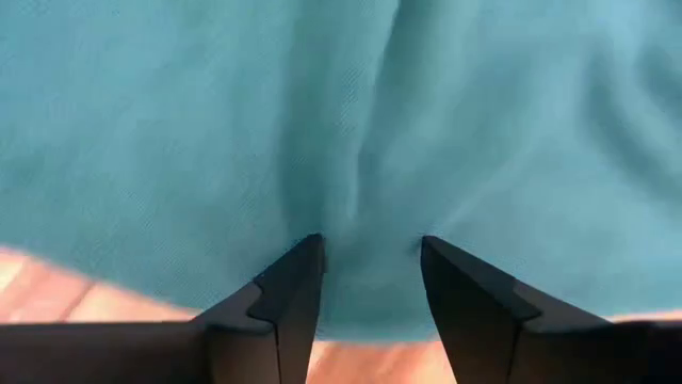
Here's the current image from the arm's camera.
Query: What vertical correction in the tool frame aligns the tool tip with the teal cloth at (226,126)?
(A) 3.8 centimeters up
(B) 3.8 centimeters down
Result: A
Query: Tell me which way, left or right, the TCP should go for the teal cloth at (226,126).
(A) left
(B) right
Result: A
Query: So how far away from us is the teal cloth at (226,126) in this picture?
(A) 24.3 centimeters
(B) 16.6 centimeters
(C) 35.4 centimeters
(D) 11.4 centimeters
Result: D
